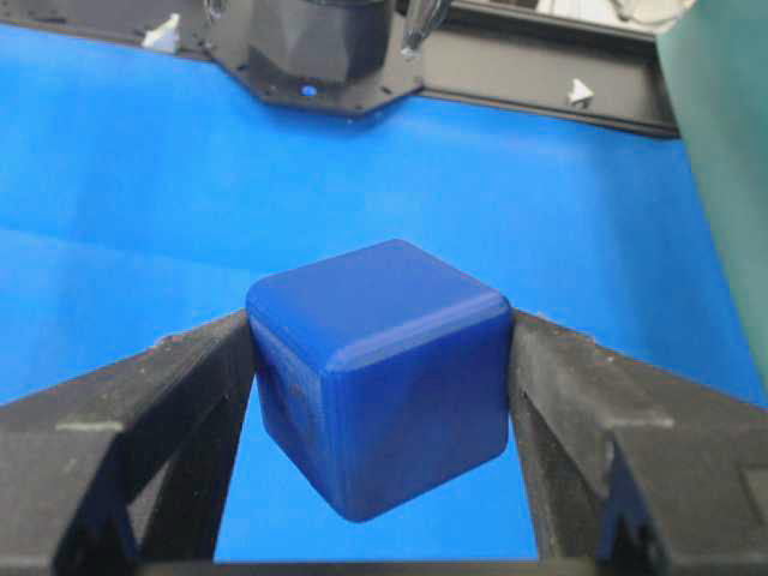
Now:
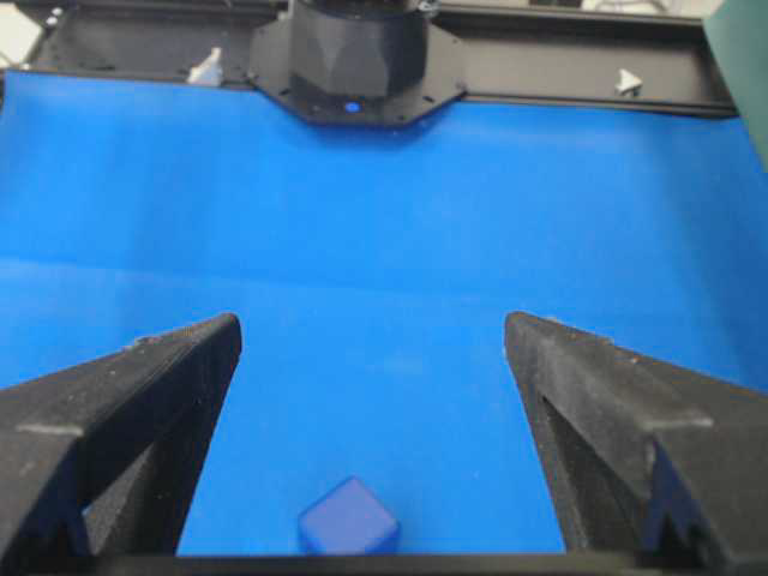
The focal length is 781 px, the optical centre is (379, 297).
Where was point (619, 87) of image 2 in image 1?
[571, 96]
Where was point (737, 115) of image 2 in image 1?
[679, 137]
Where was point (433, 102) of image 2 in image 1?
[391, 94]
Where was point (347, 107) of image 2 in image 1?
[304, 90]
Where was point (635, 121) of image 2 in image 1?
[583, 133]
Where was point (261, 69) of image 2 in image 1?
[219, 40]
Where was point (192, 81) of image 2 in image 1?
[147, 45]
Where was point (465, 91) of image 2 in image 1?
[422, 86]
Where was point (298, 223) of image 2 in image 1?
[247, 206]
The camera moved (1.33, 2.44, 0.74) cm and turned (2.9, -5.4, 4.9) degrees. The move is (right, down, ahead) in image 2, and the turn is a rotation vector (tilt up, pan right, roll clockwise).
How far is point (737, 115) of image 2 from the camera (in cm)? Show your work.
Same point in image 1: (679, 137)
Lens distortion: small
With the camera's turn undone = (679, 137) rotated by (-2.9, 5.4, -4.9) degrees = (749, 143)
Disparity in y = 143 - 115 = 28 px
Pixels from centre = 143 - 297 = -154 px
Depth = (focal length · move down - pixels from centre · move ahead) / disparity = (781 · 2.44 - (-154) · 0.74) / 28 = (1905.64 - (-113.96)) / 28 = 2019.6 / 28 = 72.1 cm
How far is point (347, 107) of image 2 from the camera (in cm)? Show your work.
Same point in image 1: (304, 90)
Lens distortion: small
With the camera's turn undone = (304, 90) rotated by (-2.9, 5.4, -4.9) degrees = (363, 137)
Disparity in y = 137 - 107 = 30 px
Pixels from centre = 137 - 297 = -160 px
Depth = (focal length · move down - pixels from centre · move ahead) / disparity = (781 · 2.44 - (-160) · 0.74) / 30 = (1905.64 - (-118.4)) / 30 = 2024.04 / 30 = 67.5 cm
